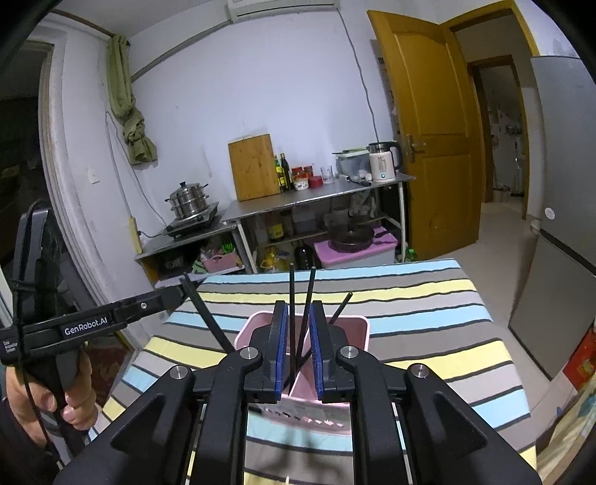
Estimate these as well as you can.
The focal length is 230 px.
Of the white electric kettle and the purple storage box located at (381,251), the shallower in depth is the white electric kettle.
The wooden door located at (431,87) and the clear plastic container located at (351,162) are 0.852 m apart.
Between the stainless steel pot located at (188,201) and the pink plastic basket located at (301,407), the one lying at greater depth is the stainless steel pot.
